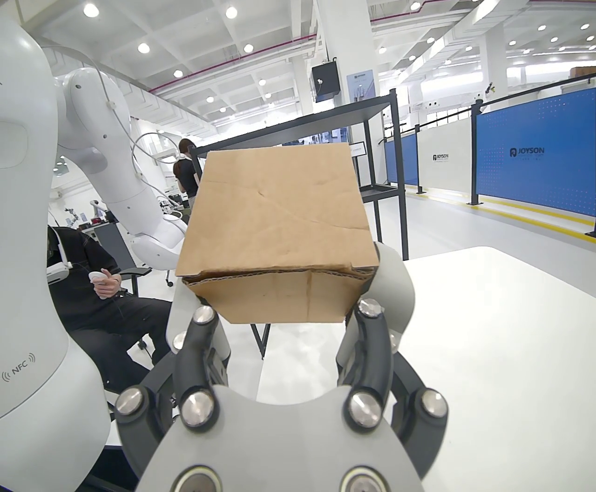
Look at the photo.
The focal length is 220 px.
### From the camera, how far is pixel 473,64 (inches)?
176.1 inches

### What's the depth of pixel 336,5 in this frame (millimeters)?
3068 millimeters

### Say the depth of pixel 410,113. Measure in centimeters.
498.6 centimeters

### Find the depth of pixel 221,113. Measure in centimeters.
634.9 centimeters

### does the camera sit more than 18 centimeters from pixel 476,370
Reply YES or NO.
YES

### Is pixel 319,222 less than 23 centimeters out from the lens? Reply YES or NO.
YES

